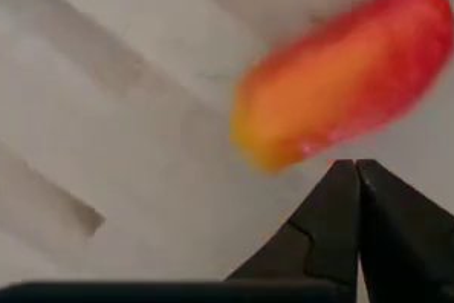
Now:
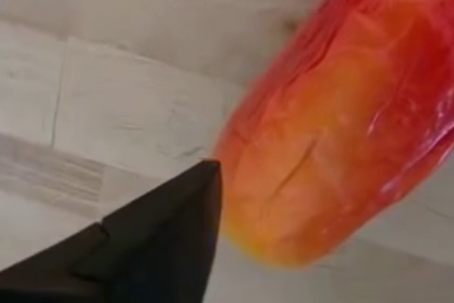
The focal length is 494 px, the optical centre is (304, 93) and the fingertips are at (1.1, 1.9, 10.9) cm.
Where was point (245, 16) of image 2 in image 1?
[291, 1]
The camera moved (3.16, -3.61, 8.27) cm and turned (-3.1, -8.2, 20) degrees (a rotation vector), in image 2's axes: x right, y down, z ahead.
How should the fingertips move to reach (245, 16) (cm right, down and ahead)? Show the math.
In image 1: (291, 1)
Lens distortion: small
Corrected for the turn = (291, 1) rotated by (3.1, 8.2, -20) degrees = (325, -29)
Parallax in x = 325 - 245 = 80 px
Pixels from centre = 325 - 304 = 21 px
Depth = (focal length * move right - pixels from centre * move ahead) / parallax = (494 * 3.16 - 21 * 8.27) / 80 = (1561.04 - 173.67) / 80 = 1387.37 / 80 = 17.3 cm
Right of the camera = (x - centre x) * depth / focal length = (245 - 304) * 17.3 / 494 = -2.1 cm
Down from the camera = (y - centre y) * depth / focal length = (16 - 93) * 17.3 / 494 = -2.7 cm
Offset = (right, down, depth) - fingertips = (-2.1, -2.7, 17.3) - (1.1, 1.9, 10.9) = (-3.2, -4.6, 6.4) cm
Would closing now pinch that exact spot? no
